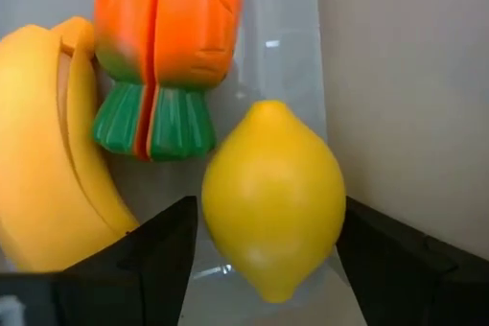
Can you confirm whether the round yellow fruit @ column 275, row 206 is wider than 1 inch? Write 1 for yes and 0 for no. 1
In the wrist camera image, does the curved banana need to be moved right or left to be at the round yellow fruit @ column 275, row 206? right
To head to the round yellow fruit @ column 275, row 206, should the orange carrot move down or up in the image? down
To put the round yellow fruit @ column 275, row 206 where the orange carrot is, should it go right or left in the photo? left
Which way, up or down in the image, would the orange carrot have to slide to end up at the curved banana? down
